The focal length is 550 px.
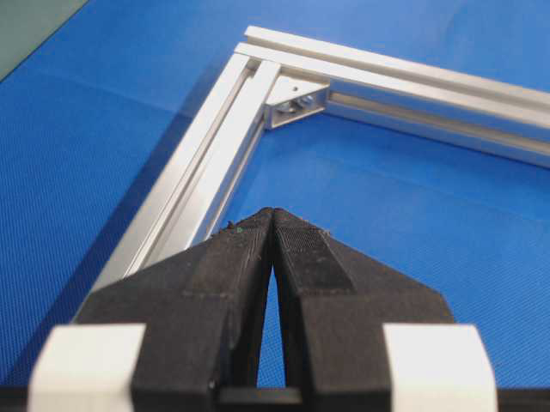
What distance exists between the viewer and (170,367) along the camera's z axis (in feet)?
0.212

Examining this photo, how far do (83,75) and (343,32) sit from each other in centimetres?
17.7

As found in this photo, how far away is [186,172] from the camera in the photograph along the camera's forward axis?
0.262 meters

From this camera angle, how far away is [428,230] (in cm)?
27.4

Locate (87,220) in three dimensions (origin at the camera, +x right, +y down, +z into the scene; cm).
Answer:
(-8.8, 0.9, 26.9)

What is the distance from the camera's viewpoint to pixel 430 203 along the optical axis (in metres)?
0.285

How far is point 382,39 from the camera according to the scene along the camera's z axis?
37.7 centimetres

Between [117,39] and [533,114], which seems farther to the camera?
[117,39]

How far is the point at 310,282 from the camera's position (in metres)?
0.085

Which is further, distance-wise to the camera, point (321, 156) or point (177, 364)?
point (321, 156)

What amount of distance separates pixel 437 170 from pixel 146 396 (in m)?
0.265

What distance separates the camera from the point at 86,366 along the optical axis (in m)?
0.065

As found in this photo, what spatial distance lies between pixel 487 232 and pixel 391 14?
19.7 centimetres

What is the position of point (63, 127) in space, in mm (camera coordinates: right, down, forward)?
(-114, -43, 309)

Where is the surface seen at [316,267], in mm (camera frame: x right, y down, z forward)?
(9, 11, 93)

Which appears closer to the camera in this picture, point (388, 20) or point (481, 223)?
point (481, 223)

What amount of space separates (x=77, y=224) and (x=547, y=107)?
25.7cm

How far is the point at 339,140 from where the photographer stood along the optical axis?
31.2 cm

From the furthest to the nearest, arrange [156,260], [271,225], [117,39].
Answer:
[117,39]
[156,260]
[271,225]

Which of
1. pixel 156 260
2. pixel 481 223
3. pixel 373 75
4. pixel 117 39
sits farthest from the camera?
pixel 117 39

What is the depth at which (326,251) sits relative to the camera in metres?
0.105

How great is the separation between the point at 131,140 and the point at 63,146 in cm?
3.7

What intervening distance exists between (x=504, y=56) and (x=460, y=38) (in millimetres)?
33
